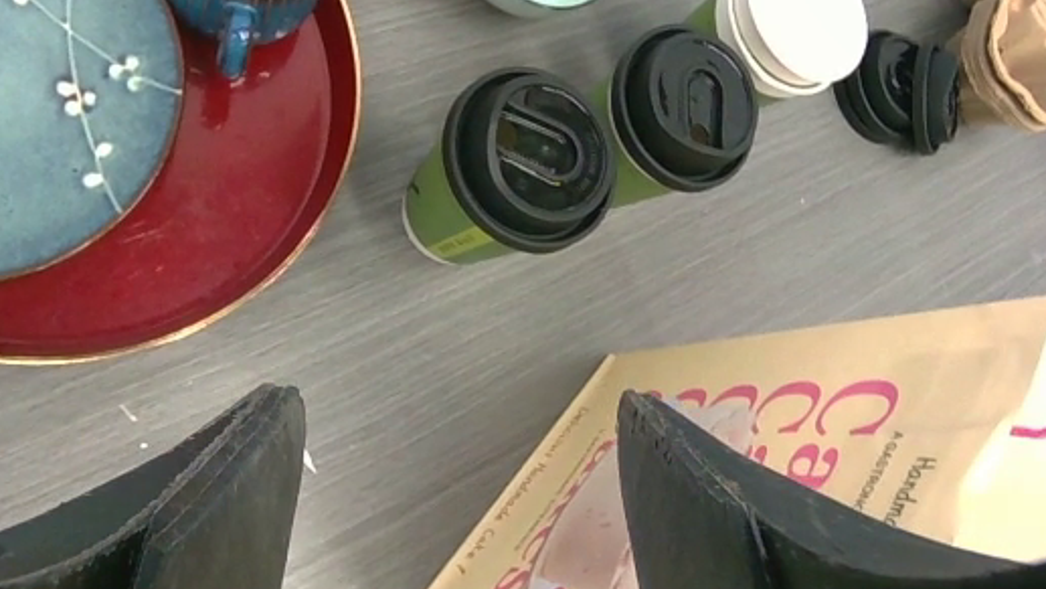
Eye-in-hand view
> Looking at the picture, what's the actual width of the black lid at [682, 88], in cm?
8.0 cm
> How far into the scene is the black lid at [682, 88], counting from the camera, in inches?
15.9 in
